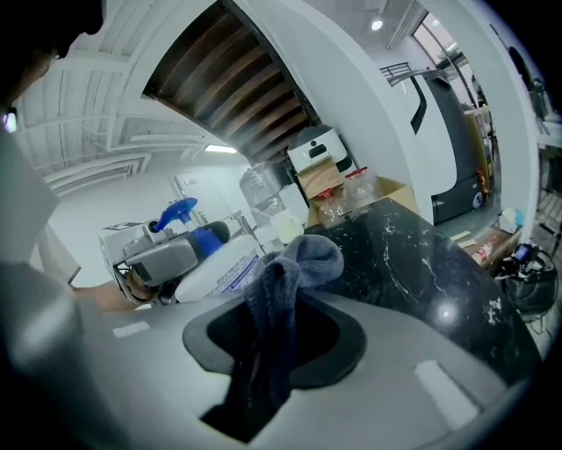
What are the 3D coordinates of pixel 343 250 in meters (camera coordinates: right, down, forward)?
(0.132, 0.060, 0.251)

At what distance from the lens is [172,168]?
2.148m

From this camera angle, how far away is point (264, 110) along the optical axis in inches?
60.26

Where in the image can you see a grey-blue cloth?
(281, 282)

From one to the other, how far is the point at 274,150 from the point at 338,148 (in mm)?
1472

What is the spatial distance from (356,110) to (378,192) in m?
0.541

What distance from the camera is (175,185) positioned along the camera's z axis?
2.142 meters

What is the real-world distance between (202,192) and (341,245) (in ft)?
9.965

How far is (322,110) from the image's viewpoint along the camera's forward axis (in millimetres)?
1337

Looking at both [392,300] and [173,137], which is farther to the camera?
[173,137]

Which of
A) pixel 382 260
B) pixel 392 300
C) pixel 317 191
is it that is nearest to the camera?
pixel 392 300

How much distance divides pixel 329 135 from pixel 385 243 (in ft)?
3.906

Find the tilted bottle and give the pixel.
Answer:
[220,267]

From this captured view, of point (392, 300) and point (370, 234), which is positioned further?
point (370, 234)

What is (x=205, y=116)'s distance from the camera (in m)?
1.363

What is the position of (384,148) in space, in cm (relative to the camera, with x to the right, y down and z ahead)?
(55.7, -38.6, 54.0)

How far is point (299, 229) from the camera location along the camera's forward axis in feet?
1.347

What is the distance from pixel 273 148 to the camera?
2.219 meters

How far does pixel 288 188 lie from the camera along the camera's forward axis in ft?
3.417
